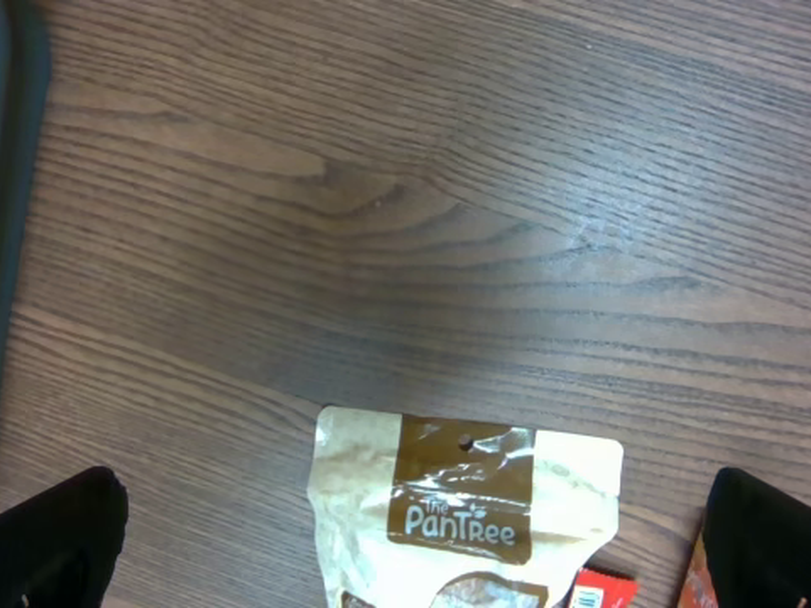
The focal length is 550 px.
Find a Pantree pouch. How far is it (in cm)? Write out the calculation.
Location: (465, 507)
Endpoints: (313, 505), (612, 536)
Size in pixels = √((612 - 313)² + (536 - 505)²) = 301 px
Physical size ≈ 15.3 cm
Depth = focal length · physical size / size in pixels = 550 · 15.3 / 301 = 28.0 cm
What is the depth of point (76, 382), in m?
0.304
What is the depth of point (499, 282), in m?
0.270
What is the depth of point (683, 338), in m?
0.266
